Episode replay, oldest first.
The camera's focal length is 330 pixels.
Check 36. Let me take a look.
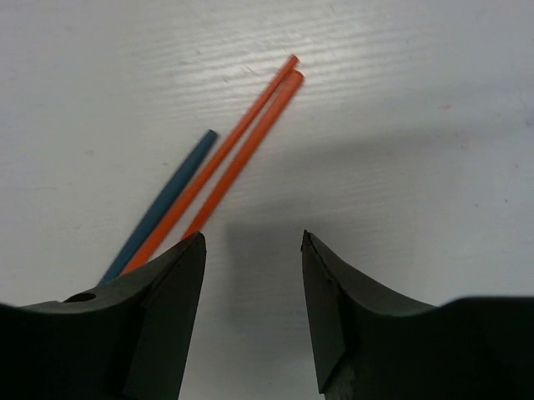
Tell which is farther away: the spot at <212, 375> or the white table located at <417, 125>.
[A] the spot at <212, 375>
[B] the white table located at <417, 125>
[A] the spot at <212, 375>
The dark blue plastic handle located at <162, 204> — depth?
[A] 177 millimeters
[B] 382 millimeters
[A] 177 millimeters
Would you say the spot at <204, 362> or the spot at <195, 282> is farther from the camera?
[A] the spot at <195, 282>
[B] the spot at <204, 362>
[B] the spot at <204, 362>
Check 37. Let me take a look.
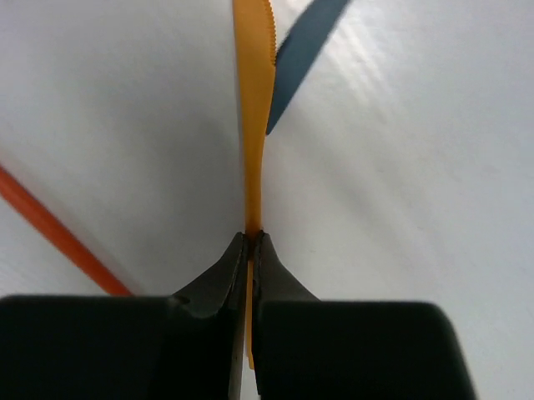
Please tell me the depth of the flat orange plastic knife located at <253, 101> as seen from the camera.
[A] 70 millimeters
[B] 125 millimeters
[B] 125 millimeters
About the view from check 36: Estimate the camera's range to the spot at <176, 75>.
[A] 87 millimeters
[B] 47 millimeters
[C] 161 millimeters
[C] 161 millimeters
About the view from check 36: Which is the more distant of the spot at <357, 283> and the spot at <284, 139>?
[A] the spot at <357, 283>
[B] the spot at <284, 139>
[B] the spot at <284, 139>
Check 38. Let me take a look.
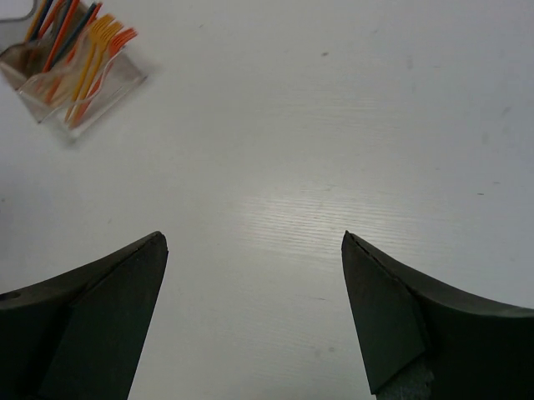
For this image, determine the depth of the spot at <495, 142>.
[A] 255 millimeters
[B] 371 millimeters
[B] 371 millimeters
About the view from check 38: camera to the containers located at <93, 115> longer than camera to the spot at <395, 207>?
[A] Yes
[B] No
[A] Yes
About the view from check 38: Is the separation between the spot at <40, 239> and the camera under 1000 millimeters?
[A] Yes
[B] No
[A] Yes
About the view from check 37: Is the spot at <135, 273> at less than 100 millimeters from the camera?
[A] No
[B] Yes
[A] No
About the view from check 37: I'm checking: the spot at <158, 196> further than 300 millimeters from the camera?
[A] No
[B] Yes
[A] No
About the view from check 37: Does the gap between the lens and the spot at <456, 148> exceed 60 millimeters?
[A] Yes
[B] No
[A] Yes
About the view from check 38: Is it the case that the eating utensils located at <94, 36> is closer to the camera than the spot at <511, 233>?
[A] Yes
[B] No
[B] No
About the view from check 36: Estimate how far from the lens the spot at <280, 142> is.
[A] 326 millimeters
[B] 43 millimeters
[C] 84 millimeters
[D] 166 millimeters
[D] 166 millimeters
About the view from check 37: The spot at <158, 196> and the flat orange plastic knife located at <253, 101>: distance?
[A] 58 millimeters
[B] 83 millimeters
[A] 58 millimeters
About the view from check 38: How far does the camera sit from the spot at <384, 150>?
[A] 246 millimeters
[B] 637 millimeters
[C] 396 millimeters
[C] 396 millimeters
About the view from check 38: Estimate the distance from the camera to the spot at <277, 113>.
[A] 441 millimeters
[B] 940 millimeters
[A] 441 millimeters
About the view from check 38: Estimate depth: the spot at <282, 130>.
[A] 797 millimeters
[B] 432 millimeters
[B] 432 millimeters
